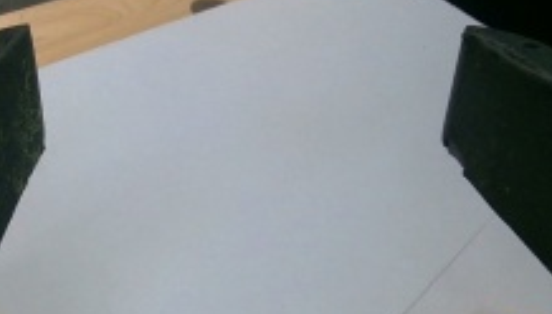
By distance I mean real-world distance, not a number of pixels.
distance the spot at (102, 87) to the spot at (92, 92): 10 millimetres
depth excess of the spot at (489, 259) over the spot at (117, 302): 107 millimetres
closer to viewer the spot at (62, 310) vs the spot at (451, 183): the spot at (62, 310)
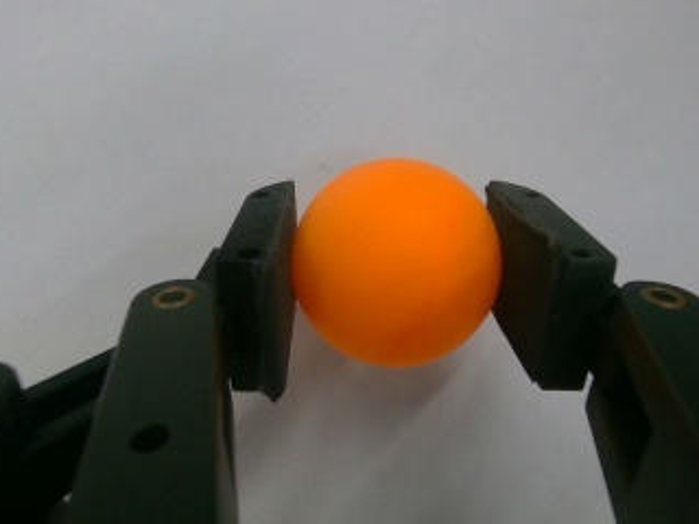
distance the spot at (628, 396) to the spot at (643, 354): 12 millimetres
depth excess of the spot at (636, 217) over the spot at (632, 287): 69 millimetres
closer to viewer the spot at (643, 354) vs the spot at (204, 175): the spot at (643, 354)
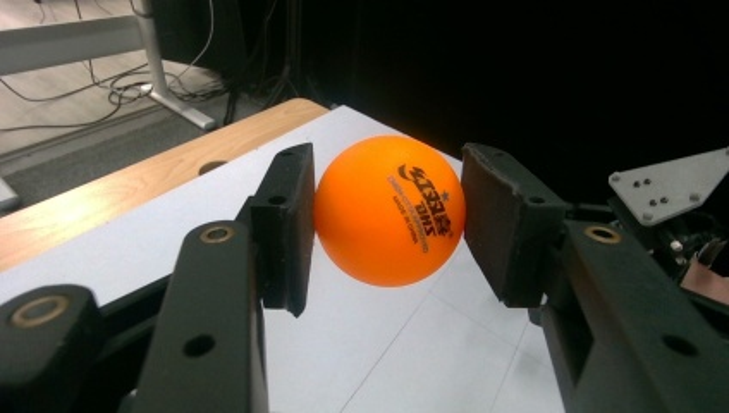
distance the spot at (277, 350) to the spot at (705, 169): 348 millimetres
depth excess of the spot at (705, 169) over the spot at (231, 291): 203 millimetres
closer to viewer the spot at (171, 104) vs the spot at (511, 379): the spot at (511, 379)
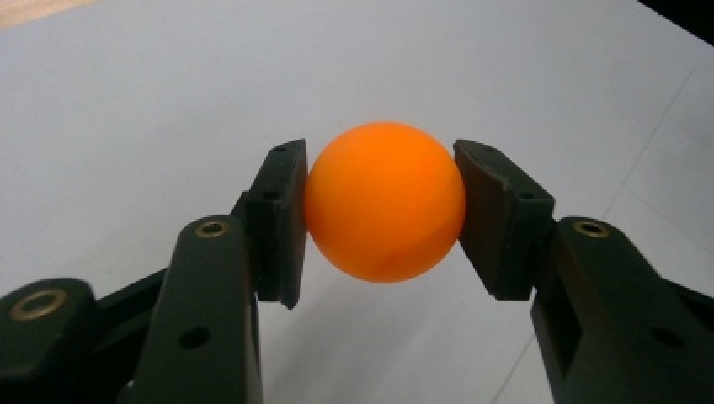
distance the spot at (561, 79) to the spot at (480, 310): 205 millimetres
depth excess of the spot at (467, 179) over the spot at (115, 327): 36 millimetres
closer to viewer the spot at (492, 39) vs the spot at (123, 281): the spot at (123, 281)
